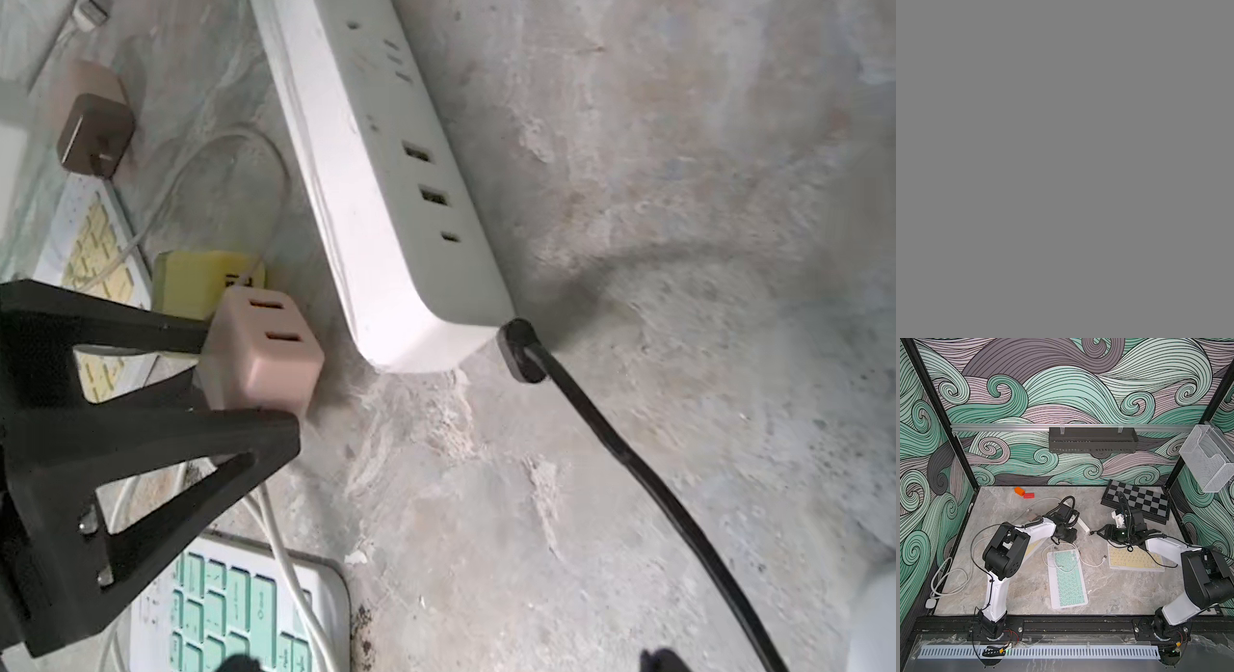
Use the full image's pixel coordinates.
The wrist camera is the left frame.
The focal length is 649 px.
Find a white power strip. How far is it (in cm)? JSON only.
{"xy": [355, 95], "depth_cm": 17.8}
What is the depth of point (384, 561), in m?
0.212
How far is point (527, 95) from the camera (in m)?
0.184
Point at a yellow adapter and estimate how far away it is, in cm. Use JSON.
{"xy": [195, 283], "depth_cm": 25.4}
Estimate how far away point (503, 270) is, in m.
0.186
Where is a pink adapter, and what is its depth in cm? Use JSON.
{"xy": [264, 355], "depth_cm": 21.2}
